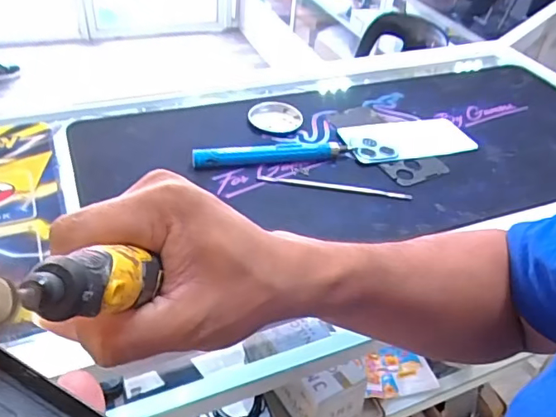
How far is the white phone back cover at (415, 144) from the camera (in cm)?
63.3
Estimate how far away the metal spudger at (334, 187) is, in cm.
54.5
